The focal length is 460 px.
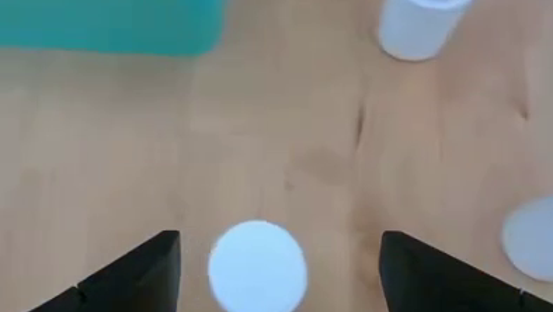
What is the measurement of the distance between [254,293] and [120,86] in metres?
0.163

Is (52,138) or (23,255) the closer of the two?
(23,255)

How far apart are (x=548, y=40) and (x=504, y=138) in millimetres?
69

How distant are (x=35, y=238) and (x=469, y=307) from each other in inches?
9.06

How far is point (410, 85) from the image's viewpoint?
10.65 inches

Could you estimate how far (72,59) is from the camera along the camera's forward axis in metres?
0.272

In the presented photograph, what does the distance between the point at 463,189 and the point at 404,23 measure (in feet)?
0.302

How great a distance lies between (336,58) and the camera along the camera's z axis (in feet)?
0.903

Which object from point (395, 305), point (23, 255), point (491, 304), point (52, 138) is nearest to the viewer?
point (491, 304)

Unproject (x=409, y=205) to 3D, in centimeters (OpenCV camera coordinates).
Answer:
(6.9, 2.6, 24.7)

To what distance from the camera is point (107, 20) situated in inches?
9.22

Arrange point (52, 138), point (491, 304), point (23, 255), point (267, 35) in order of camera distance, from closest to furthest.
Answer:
point (491, 304), point (23, 255), point (52, 138), point (267, 35)

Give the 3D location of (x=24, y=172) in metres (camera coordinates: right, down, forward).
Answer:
(-0.145, 0.009, 0.247)

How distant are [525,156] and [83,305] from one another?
25.3 cm

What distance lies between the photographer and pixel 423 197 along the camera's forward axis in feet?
0.816

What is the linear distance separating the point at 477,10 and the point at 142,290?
278 mm

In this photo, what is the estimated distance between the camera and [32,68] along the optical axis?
0.884 ft

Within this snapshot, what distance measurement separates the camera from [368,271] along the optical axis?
235 mm

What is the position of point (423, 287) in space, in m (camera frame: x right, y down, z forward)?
(0.027, 0.024, 0.087)

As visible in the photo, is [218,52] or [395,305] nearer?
[395,305]

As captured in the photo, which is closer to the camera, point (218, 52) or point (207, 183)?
point (207, 183)

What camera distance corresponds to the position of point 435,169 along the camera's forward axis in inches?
10.00

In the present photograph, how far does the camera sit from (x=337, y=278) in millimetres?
233
